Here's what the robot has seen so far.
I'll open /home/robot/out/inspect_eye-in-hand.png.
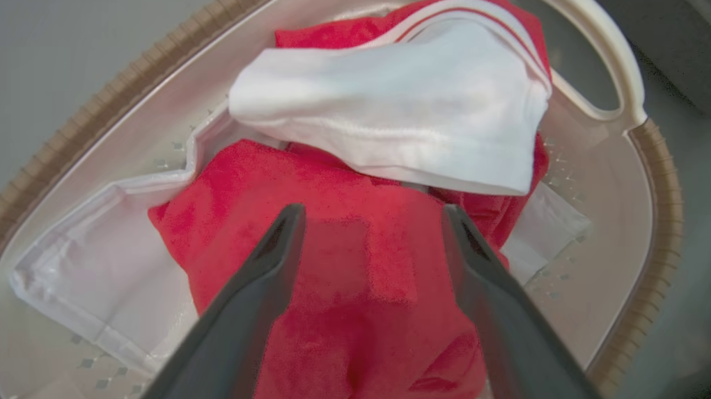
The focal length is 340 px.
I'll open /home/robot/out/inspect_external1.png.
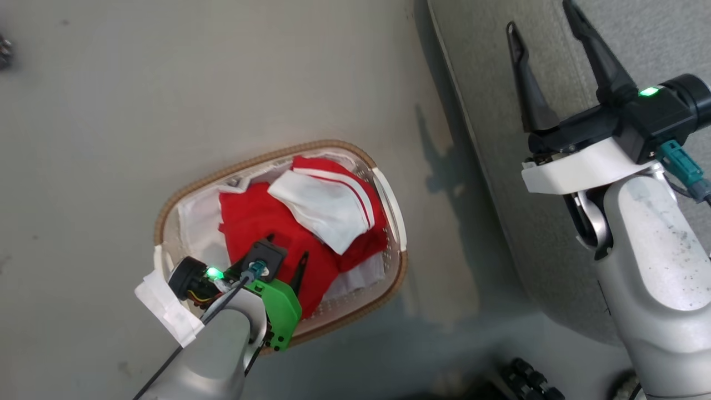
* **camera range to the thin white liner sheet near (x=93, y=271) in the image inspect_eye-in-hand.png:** 6.2 inches
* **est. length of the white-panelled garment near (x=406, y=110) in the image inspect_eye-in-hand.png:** 4.9 inches
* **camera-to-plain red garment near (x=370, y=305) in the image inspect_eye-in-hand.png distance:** 5.4 inches
